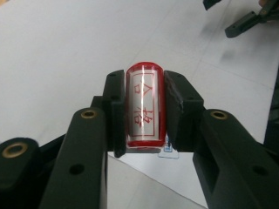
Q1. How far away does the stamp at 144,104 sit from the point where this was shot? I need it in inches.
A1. 4.0 in

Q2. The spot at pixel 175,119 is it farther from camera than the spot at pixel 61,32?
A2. No

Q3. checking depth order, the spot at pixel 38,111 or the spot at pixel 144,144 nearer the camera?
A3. The spot at pixel 144,144

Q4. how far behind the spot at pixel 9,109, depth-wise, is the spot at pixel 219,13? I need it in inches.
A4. 4.8 in

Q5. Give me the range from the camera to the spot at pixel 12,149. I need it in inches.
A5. 2.3 in

